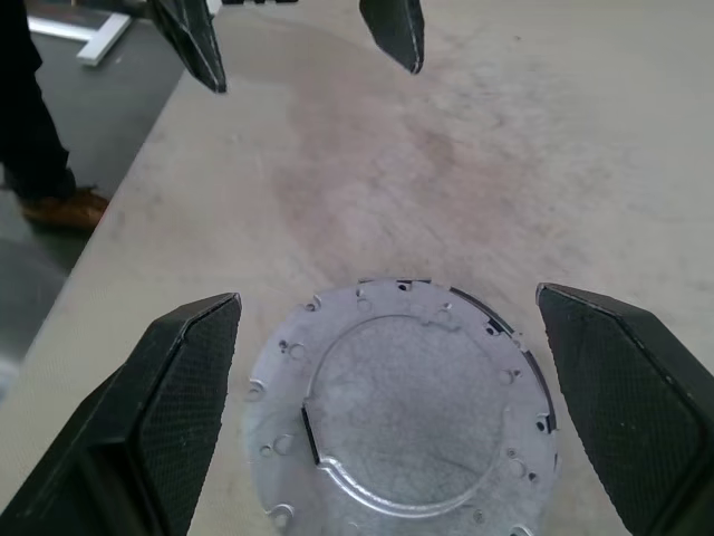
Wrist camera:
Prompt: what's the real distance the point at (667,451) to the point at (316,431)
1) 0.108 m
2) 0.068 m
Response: 1

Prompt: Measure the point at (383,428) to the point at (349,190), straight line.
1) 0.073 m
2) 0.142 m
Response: 2

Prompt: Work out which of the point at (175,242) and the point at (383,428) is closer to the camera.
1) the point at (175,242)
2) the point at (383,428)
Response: 2

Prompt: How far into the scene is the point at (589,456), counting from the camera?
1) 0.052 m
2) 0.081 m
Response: 2

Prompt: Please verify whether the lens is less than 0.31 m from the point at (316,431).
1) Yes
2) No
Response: 1

